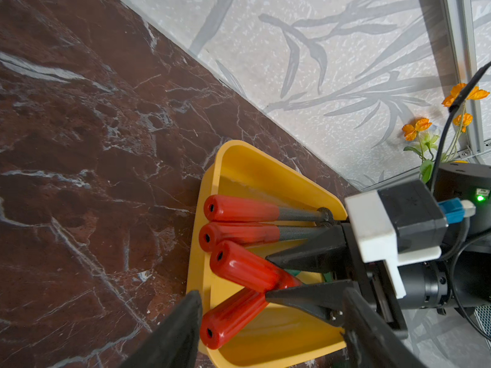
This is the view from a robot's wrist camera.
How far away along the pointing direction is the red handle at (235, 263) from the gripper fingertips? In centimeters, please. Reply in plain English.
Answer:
Moving straight along its axis, the tool tip reaches the level of the red handle at (235, 263) after 5.1cm.
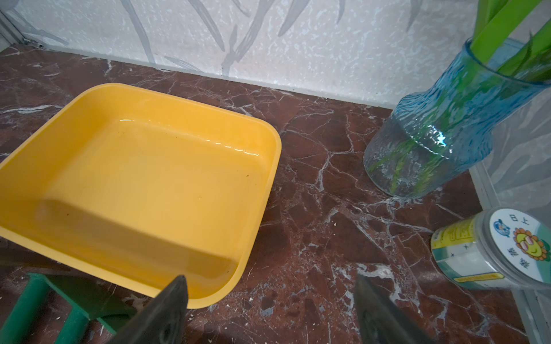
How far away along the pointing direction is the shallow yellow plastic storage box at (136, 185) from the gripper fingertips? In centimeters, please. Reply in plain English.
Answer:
Moving straight along its axis, the tool tip reaches the level of the shallow yellow plastic storage box at (136, 185) after 21.7cm.
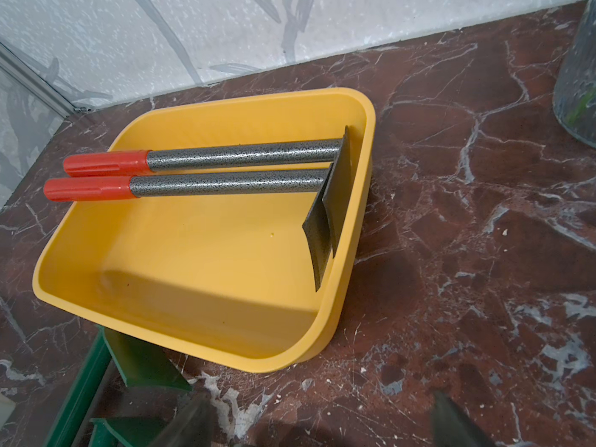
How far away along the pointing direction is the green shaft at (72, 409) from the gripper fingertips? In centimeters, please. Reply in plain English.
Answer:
Moving straight along its axis, the tool tip reaches the level of the green shaft at (72, 409) after 11.8cm.
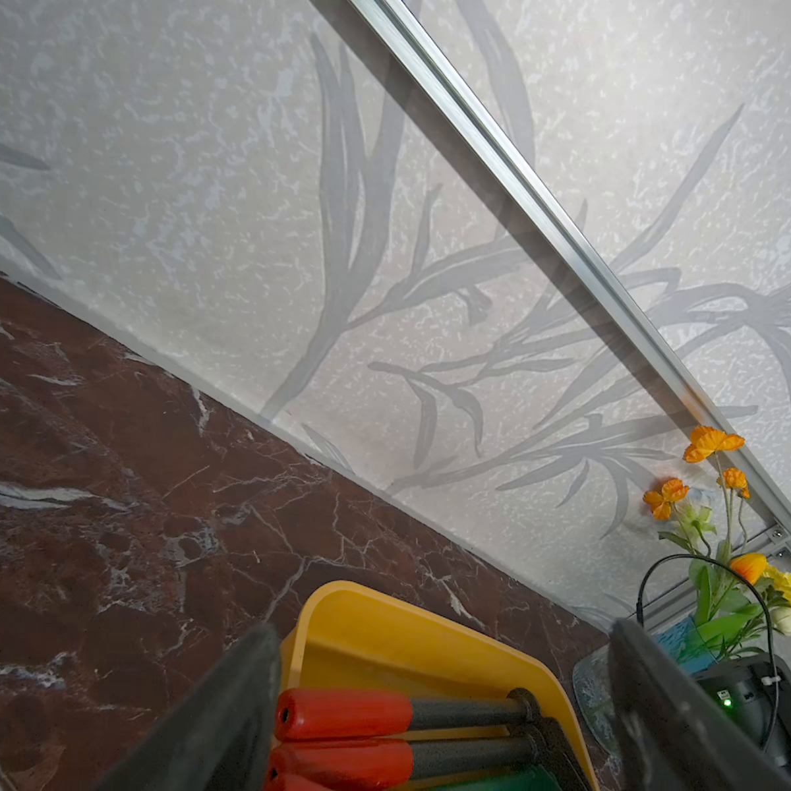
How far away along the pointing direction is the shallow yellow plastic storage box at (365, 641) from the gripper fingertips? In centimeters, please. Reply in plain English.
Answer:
Moving straight along its axis, the tool tip reaches the level of the shallow yellow plastic storage box at (365, 641) after 20.5cm.
